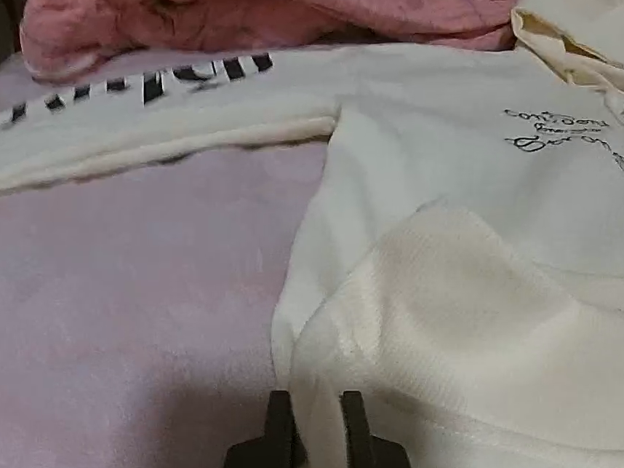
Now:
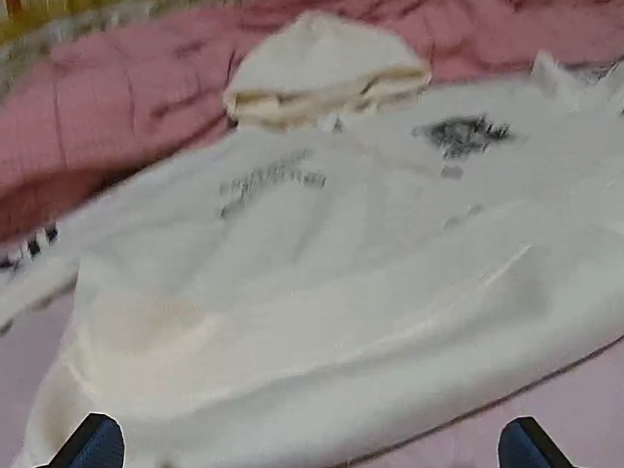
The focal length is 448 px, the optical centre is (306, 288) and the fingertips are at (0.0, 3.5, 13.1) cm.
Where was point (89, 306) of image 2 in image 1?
[359, 190]
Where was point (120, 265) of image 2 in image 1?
[402, 147]
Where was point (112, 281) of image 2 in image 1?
[390, 164]
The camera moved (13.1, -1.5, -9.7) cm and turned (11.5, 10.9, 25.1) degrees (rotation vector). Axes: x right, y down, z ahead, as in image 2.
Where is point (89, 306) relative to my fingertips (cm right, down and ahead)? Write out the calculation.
Match in image 1: (359, 190)
Lens distortion: too large to triangulate
Estimated depth ≈ 29.4 cm
Right of the camera ≈ -15.6 cm
Down from the camera ≈ 1.3 cm
Offset = (right, down, depth) - fingertips = (-15.6, 1.3, 29.4) - (0.0, 3.5, 13.1) = (-15.6, -2.2, 16.3) cm
Would closing now pinch that exact spot? no
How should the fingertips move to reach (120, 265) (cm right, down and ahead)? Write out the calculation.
Match in image 1: (402, 147)
Lens distortion: too large to triangulate
Estimated depth ≈ 33.5 cm
Right of the camera ≈ -14.8 cm
Down from the camera ≈ -1.8 cm
Offset = (right, down, depth) - fingertips = (-14.8, -1.8, 33.5) - (0.0, 3.5, 13.1) = (-14.8, -5.3, 20.4) cm
Would closing now pinch that exact spot? no
